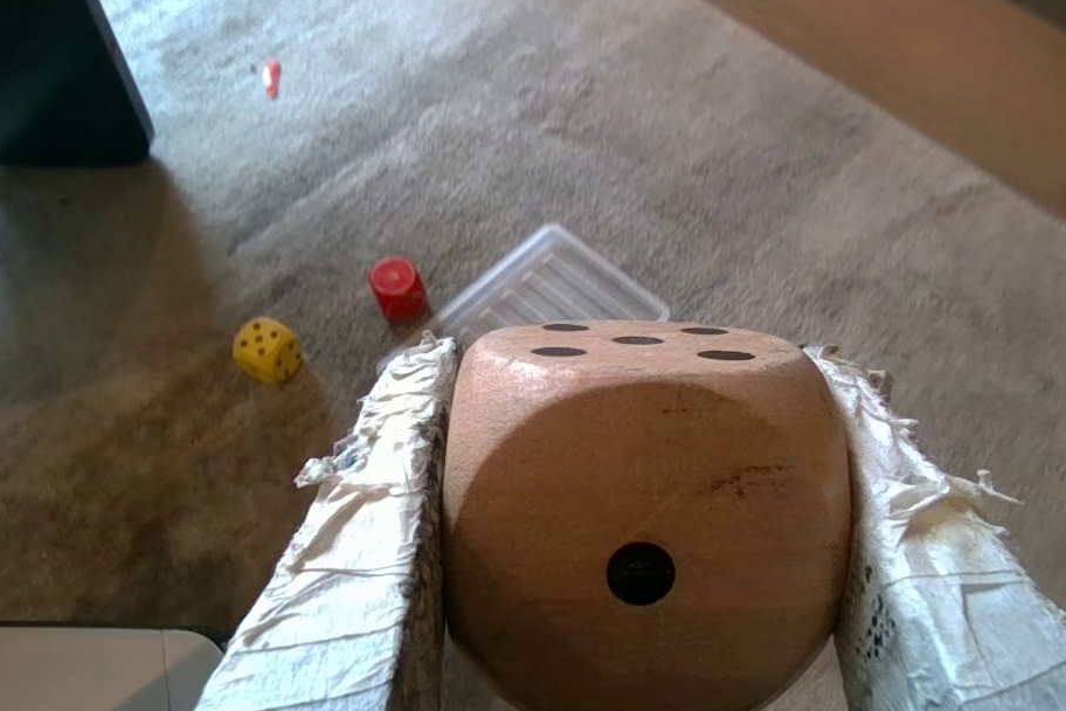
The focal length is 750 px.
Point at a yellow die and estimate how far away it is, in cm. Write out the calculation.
Pixel: (268, 352)
Opposite edges: (243, 325), (293, 375)
Span in pixels = √((293 - 243)² + (375 - 325)²) = 71 px
Physical span ≈ 7.1 cm
Distance from the camera = focal length × physical span / span in pixels = 750 × 7.1 / 71 = 75.0 cm
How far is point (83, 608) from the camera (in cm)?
71.5
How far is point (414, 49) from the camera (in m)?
1.043
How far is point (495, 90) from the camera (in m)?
1.008
